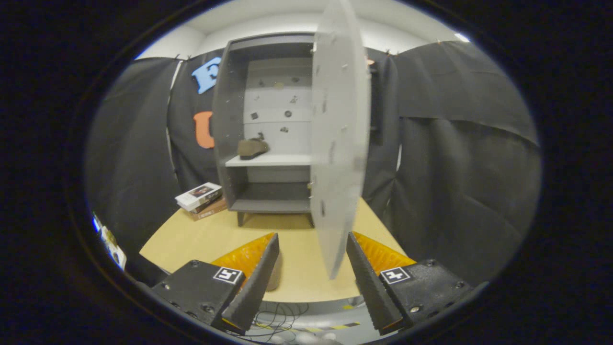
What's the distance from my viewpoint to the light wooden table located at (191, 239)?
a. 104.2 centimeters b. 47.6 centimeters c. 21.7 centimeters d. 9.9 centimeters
b
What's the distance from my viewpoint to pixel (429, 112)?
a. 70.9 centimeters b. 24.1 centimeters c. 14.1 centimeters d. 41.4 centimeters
a
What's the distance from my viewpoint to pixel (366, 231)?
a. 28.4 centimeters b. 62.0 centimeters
b
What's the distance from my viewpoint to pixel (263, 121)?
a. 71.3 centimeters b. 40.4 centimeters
a
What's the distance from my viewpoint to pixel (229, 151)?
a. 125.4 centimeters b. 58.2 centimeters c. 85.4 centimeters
b
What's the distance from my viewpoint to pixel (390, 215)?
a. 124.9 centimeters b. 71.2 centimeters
a
